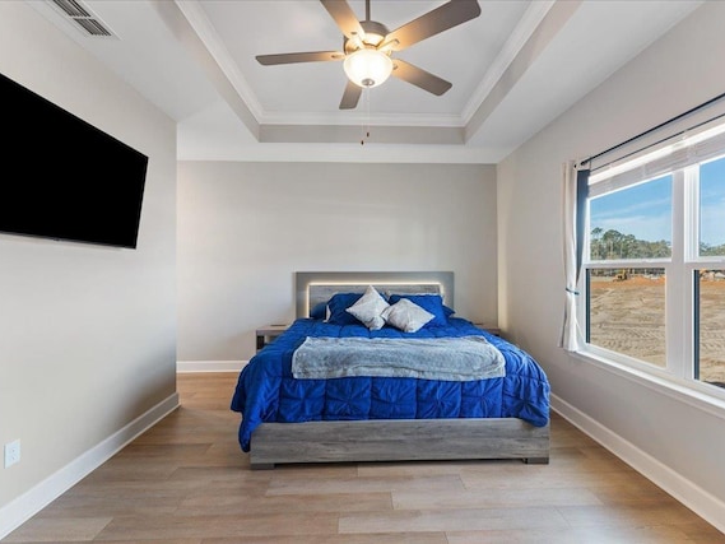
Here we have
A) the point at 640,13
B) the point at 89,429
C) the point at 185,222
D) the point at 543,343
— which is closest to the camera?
the point at 640,13

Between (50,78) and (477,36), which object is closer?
(50,78)

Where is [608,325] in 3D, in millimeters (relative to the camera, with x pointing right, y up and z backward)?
(1900, -413, -2853)

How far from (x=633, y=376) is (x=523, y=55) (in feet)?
7.48

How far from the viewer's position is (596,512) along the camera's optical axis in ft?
6.52

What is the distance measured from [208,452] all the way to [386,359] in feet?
4.76

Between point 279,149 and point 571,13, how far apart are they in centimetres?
308

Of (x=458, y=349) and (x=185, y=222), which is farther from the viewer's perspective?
(x=185, y=222)

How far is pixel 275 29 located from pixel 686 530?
3772 millimetres

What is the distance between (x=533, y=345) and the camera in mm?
3836

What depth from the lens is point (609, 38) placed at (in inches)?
85.9

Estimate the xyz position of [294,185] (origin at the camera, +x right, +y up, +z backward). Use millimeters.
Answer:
(-858, 1103, -4783)

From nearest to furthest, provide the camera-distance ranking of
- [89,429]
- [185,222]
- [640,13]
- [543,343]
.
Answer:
[640,13] < [89,429] < [543,343] < [185,222]

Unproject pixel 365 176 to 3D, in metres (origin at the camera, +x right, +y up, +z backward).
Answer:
(0.03, 1.22, -4.79)

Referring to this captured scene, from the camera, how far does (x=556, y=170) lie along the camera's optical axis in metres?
3.34

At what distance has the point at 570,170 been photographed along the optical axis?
300cm

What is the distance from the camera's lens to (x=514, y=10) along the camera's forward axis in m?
2.38

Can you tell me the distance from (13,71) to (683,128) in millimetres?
3565

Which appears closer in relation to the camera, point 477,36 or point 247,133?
point 477,36

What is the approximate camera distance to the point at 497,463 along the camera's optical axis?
249 centimetres

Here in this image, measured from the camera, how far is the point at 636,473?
2.33m

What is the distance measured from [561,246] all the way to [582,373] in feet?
3.53

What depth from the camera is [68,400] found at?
231 centimetres
